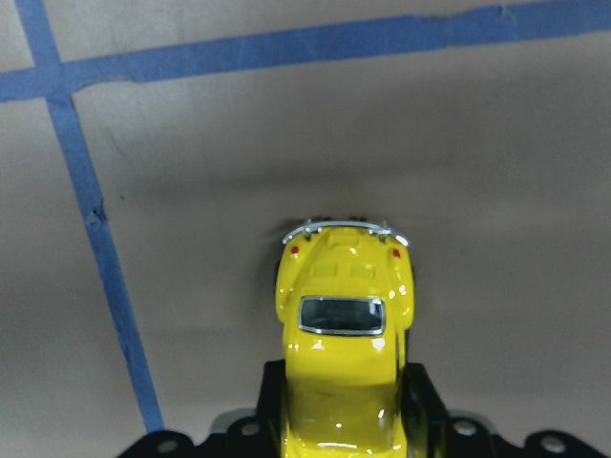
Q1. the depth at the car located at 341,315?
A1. 133 mm.

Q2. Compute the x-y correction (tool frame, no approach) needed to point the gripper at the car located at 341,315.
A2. 2 mm to the left and 35 mm up.

